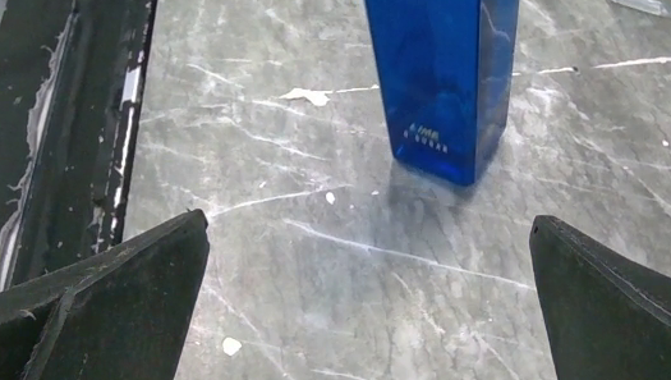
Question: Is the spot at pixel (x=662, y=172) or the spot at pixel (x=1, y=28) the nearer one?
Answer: the spot at pixel (x=662, y=172)

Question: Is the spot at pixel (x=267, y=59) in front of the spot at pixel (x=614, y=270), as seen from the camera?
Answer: no

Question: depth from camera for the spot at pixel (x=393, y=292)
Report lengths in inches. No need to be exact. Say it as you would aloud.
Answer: thirteen inches

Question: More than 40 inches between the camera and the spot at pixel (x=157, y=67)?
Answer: no

